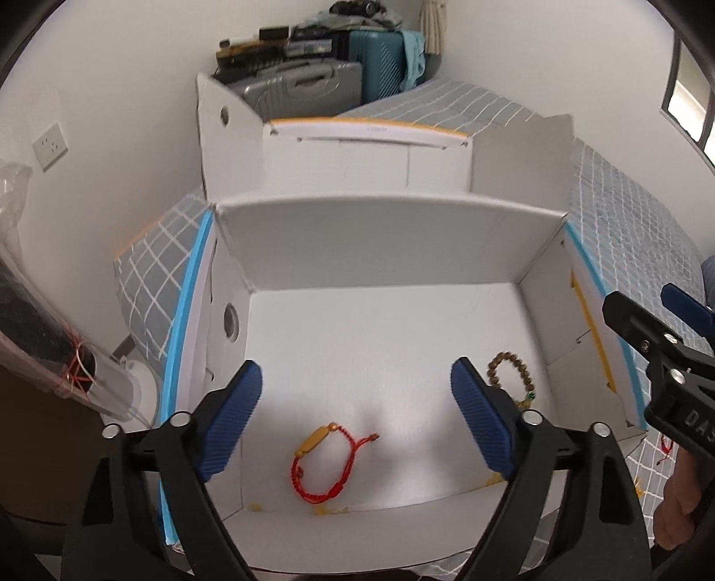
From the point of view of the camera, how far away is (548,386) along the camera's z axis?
0.803ft

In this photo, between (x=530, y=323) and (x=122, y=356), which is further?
(x=122, y=356)

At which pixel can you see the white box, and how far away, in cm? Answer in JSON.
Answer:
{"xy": [380, 241], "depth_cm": 24.2}

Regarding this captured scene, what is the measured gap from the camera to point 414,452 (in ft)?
0.70

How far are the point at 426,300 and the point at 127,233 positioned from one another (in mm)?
863

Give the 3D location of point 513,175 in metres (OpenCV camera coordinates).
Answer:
(0.217, -0.163, 0.307)

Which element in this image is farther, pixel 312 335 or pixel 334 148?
pixel 334 148

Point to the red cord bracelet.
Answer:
(321, 465)

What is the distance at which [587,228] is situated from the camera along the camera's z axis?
456 millimetres

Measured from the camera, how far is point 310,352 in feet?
0.86

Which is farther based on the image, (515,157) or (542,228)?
(515,157)

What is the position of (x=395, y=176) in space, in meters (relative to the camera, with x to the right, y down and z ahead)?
(0.065, -0.190, 0.414)

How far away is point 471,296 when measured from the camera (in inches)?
12.01

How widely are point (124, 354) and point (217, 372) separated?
3.221 ft

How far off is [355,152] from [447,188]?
0.539 feet

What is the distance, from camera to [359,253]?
0.25m

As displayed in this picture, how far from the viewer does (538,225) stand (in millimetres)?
230

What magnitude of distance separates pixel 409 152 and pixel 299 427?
415mm

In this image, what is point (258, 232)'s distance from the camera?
0.22 metres
